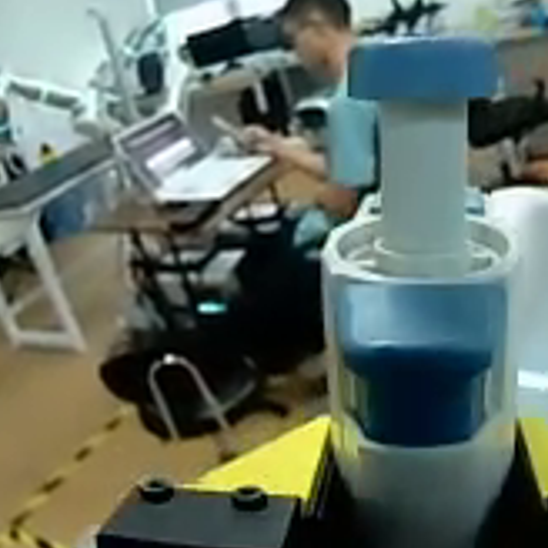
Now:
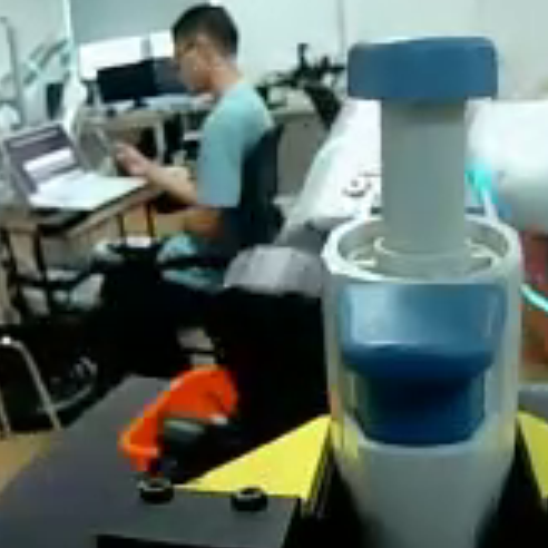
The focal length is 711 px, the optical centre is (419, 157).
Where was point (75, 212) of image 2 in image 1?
[206, 203]
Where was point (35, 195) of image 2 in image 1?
[159, 190]
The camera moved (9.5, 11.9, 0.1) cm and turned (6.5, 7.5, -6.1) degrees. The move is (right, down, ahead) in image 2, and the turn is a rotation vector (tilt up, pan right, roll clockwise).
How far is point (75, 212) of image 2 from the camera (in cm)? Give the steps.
Match in image 1: (206, 203)
Lens distortion: too large to triangulate
Depth: about 193.2 cm
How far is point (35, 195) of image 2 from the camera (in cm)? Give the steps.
Match in image 1: (159, 190)
Lens distortion: too large to triangulate
Depth: about 203.4 cm
